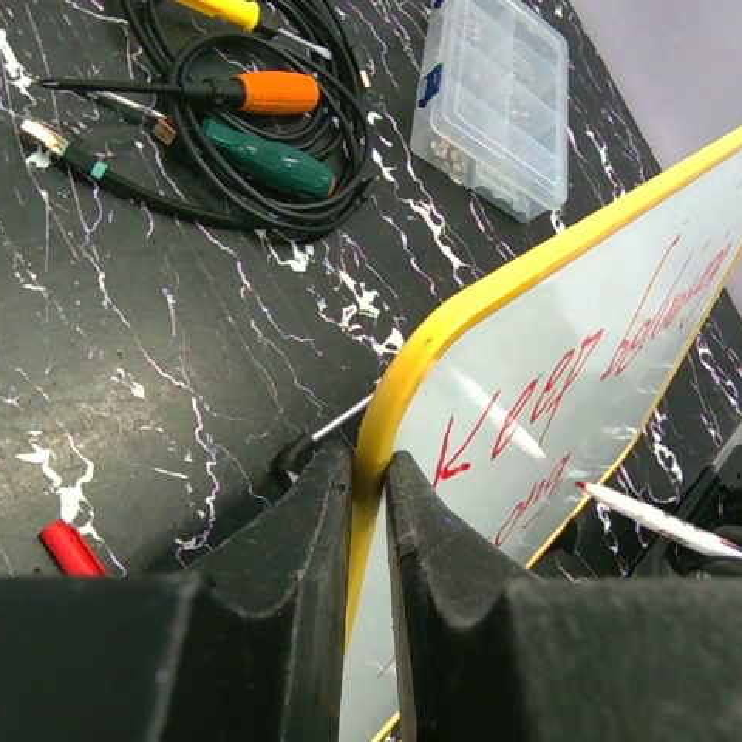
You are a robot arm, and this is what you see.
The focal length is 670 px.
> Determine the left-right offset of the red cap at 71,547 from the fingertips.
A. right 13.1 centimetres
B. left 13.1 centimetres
B
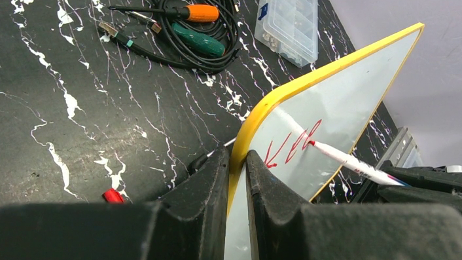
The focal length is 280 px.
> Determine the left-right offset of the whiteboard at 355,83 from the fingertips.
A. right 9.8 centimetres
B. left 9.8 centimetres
A
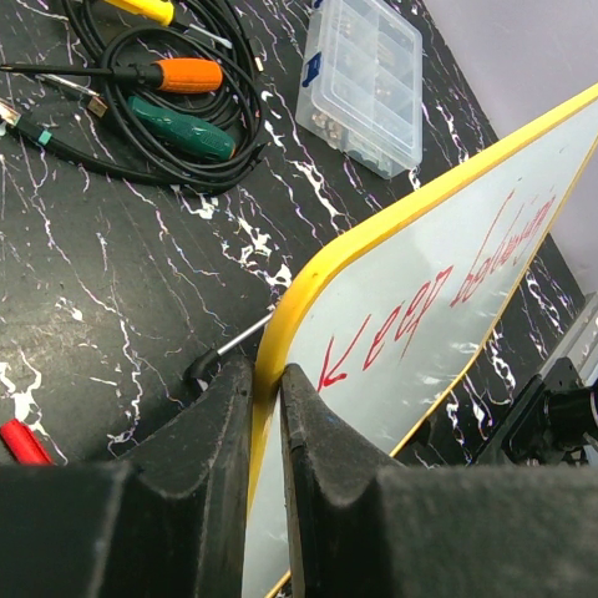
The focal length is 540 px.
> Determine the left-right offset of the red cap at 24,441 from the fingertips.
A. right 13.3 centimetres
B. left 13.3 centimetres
B
